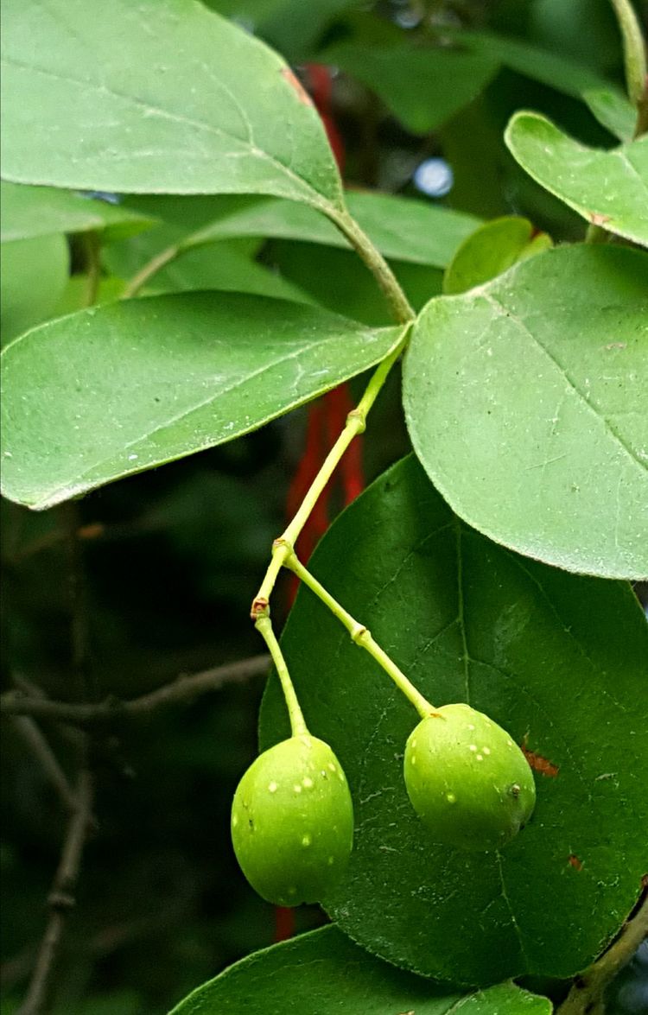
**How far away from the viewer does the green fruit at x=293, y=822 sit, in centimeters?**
Roughly 13.2 centimeters from the viewpoint.

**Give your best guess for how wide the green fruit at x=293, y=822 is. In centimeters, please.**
roughly 0.9 centimeters

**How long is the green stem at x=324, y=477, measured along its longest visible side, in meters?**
Approximately 0.027 meters.

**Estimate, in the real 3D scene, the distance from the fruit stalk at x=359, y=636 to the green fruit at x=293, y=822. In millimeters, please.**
It's about 19 millimeters.

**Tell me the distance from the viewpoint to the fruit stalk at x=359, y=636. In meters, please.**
0.144 meters or so.

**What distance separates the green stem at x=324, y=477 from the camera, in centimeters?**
Around 15.0 centimeters.

